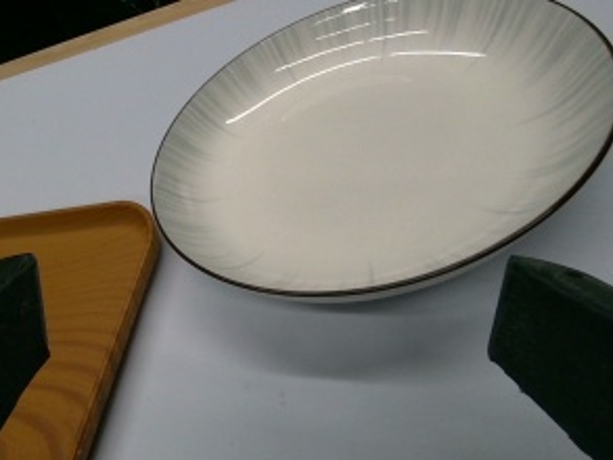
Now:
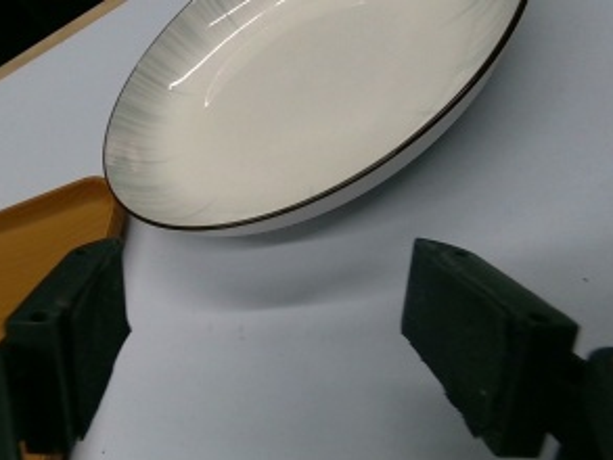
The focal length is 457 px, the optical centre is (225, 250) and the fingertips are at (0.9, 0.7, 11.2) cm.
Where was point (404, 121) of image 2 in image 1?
[472, 216]
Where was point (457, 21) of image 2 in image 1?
[531, 125]
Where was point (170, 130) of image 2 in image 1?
[217, 170]
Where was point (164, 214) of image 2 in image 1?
[209, 259]
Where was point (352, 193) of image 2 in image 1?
[418, 286]
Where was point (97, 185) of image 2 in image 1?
[131, 210]
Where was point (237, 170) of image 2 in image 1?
[286, 227]
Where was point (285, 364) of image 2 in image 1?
[330, 441]
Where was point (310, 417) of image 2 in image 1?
out of view
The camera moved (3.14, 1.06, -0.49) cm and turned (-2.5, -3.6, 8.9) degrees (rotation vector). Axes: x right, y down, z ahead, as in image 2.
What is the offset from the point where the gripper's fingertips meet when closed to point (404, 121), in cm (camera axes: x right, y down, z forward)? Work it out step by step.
Same point in image 1: (472, 216)
Lens distortion: small
Without the rotation = (472, 216) rotated by (2.5, 3.6, -8.9) degrees = (502, 153)
Shift in x = 502 − 404 = 98 px
Pixels from centre = 502 − 225 = 277 px
Depth = (focal length × move right − pixels from centre × move ahead) ÷ shift = (457 × 3.14 − 277 × (-0.49)) ÷ 98 = (1434.98 − (-135.73)) ÷ 98 = 1570.71 ÷ 98 = 16.0 cm
Right of the camera = (x − centre x) × depth ÷ focal length = (404 − 225) × 16.0 ÷ 457 = 6.3 cm
Down from the camera = (y − centre y) × depth ÷ focal length = (121 − 250) × 16.0 ÷ 457 = -4.5 cm
From the fingertips = (right, down, depth) − fingertips = (6.3, -4.5, 16.0) − (0.9, 0.7, 11.2) = (5.4, -5.2, 4.8) cm
Would closing now pinch that exact spot? no
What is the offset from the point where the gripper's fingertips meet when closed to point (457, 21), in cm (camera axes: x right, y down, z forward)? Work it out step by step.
Same point in image 1: (531, 125)
Lens distortion: small
Without the rotation = (531, 125) rotated by (2.5, 3.6, -8.9) degrees = (553, 46)
Shift in x = 553 − 457 = 96 px
Pixels from centre = 553 − 225 = 328 px
Depth = (focal length × move right − pixels from centre × move ahead) ÷ shift = (457 × 3.14 − 328 × (-0.49)) ÷ 96 = (1434.98 − (-160.72)) ÷ 96 = 1595.7 ÷ 96 = 16.6 cm
Right of the camera = (x − centre x) × depth ÷ focal length = (457 − 225) × 16.6 ÷ 457 = 8.4 cm
Down from the camera = (y − centre y) × depth ÷ focal length = (21 − 250) × 16.6 ÷ 457 = -8.3 cm
From the fingertips = (right, down, depth) − fingertips = (8.4, -8.3, 16.6) − (0.9, 0.7, 11.2) = (7.5, -9.0, 5.4) cm
Would closing now pinch that exact spot? no
